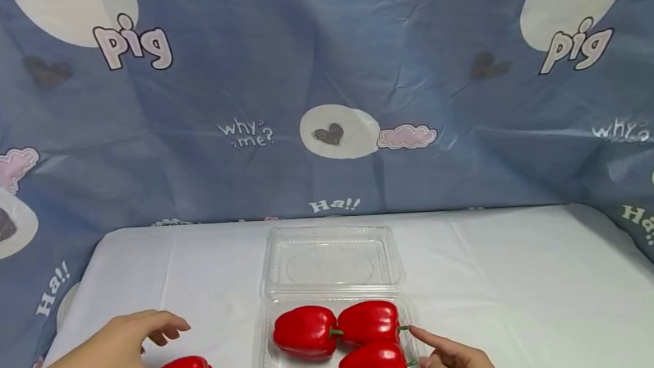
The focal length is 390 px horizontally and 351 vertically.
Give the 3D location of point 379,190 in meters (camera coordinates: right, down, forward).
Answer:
(0.097, 0.013, 0.746)

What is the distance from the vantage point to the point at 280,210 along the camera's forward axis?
769 mm

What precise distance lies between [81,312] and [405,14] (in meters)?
0.682

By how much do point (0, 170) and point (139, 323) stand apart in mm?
299

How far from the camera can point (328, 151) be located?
64.2cm

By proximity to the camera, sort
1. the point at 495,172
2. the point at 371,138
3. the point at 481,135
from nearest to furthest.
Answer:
the point at 371,138 → the point at 481,135 → the point at 495,172

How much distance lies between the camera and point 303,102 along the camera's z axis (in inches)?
22.21

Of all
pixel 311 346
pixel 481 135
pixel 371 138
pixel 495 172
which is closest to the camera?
pixel 311 346

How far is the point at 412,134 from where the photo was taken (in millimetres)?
608

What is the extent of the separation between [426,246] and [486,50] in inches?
14.89

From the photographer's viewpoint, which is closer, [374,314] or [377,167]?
[374,314]

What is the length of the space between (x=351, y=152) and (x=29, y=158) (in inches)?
18.61

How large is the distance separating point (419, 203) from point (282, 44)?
453mm

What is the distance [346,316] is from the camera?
1.847 feet

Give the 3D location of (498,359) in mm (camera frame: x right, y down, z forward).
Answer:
(244, 278, 575)

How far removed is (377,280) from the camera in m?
0.674

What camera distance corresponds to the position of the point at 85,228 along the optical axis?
668 millimetres

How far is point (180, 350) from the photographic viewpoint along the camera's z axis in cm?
55.5

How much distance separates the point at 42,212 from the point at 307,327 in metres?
0.430

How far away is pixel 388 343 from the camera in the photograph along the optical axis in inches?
20.13

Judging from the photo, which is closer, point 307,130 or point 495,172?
point 307,130

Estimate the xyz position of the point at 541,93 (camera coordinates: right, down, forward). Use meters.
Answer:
(0.322, -0.151, 0.625)
